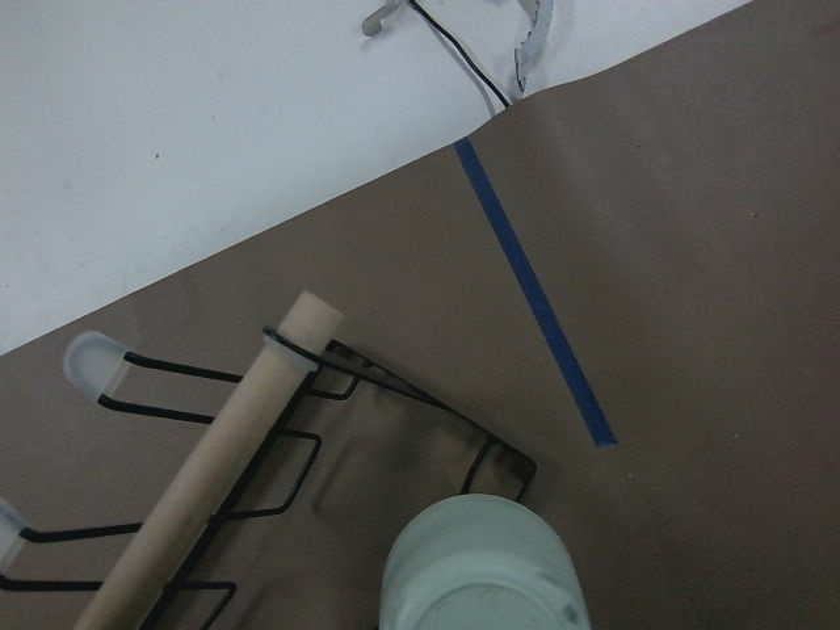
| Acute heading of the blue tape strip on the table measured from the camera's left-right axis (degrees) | 68 |
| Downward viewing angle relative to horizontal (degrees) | 71 |
